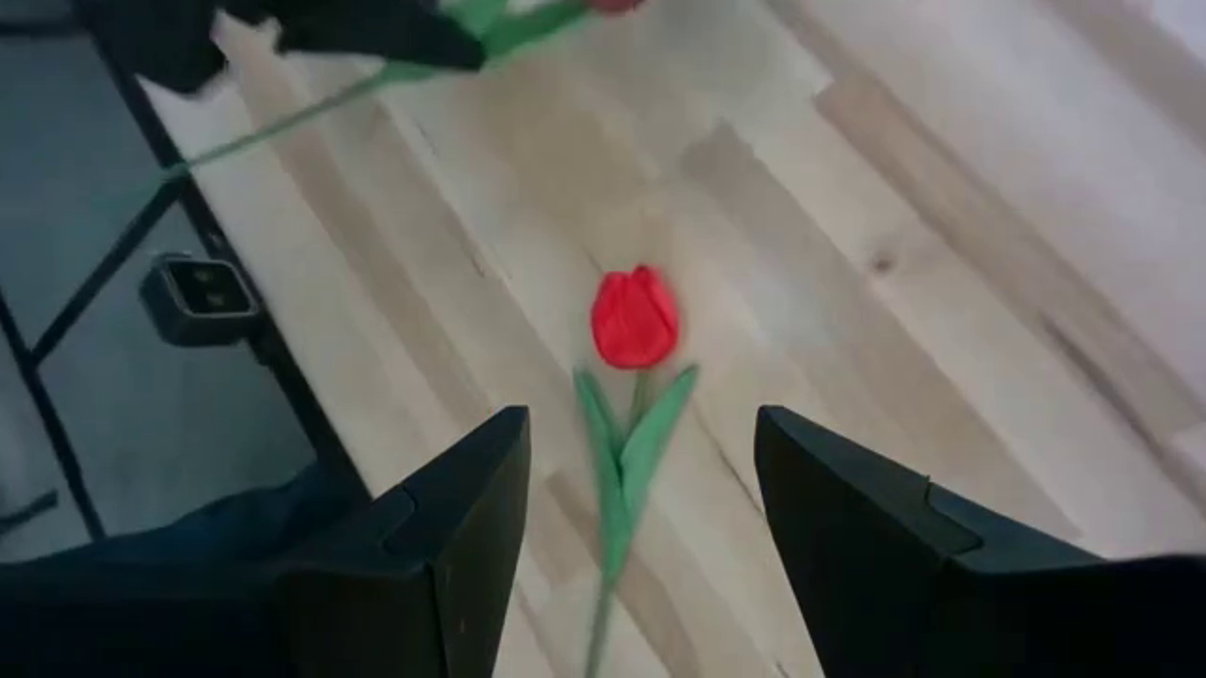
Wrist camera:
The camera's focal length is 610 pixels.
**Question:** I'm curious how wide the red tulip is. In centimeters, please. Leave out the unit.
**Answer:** 3.9

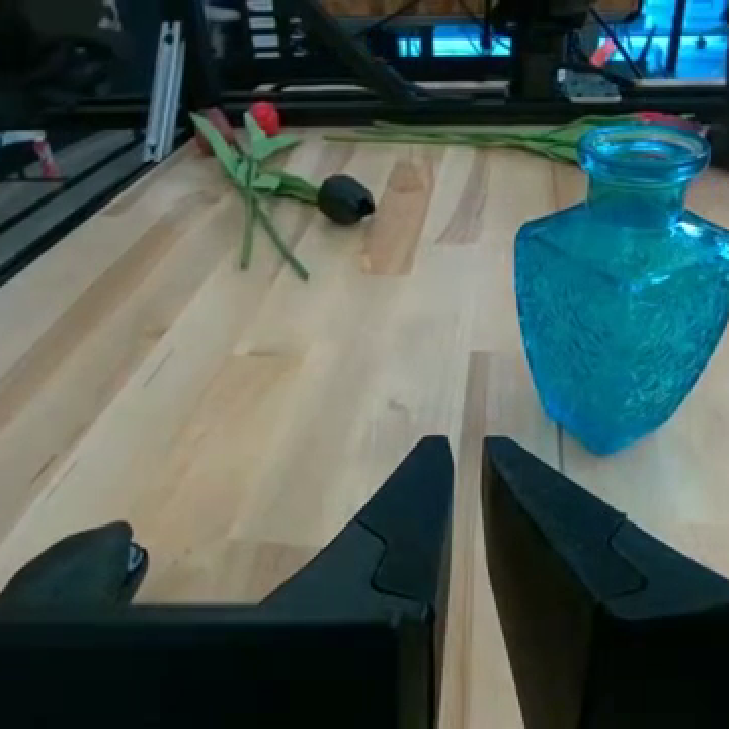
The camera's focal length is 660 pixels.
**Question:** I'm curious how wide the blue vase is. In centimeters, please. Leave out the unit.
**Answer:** 8.7

